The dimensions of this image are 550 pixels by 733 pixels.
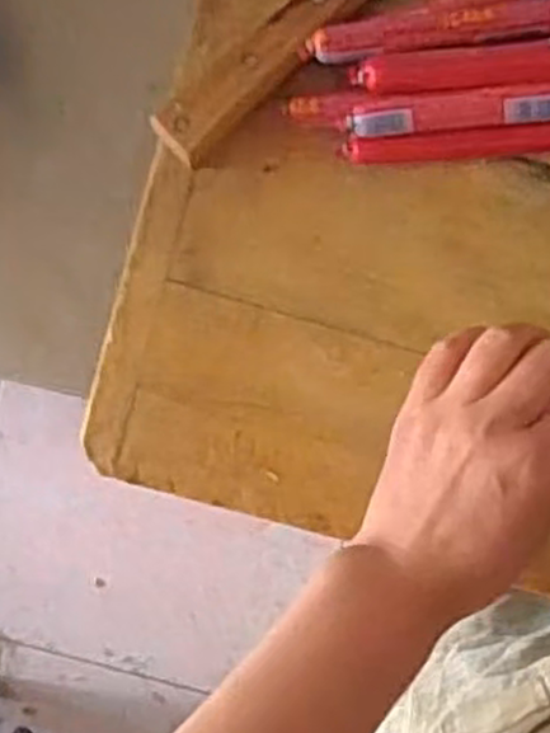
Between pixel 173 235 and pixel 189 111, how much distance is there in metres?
0.057

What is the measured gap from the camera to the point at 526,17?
44.9 cm

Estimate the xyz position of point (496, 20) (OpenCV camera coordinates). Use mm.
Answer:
(101, -156, 448)

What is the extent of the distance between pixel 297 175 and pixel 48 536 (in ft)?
3.449

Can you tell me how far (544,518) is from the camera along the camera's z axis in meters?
0.388

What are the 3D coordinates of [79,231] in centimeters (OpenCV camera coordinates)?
(-10.1, -7.0, 55.1)

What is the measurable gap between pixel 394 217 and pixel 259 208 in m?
0.064

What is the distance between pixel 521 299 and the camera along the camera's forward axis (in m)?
0.457

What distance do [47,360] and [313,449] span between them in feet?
0.567

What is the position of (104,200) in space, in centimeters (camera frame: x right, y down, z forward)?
(-8.7, -8.7, 54.8)

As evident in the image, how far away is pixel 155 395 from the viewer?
1.557 feet

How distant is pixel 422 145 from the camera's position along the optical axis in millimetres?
456

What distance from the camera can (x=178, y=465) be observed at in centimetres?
47.3

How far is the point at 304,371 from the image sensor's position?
0.466 metres

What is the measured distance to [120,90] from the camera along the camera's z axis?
0.558 meters

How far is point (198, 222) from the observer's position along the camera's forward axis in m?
0.485
